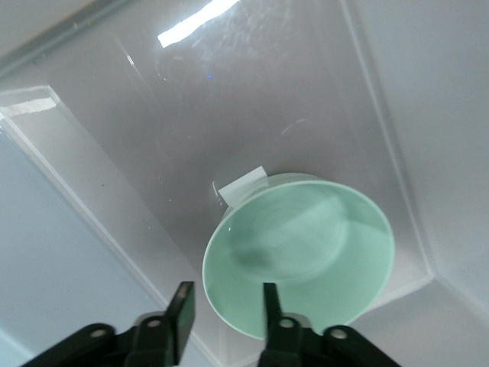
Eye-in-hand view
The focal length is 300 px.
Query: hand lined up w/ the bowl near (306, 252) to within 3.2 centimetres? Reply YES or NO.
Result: NO
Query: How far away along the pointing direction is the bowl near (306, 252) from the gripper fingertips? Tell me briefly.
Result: Roughly 6.4 centimetres.
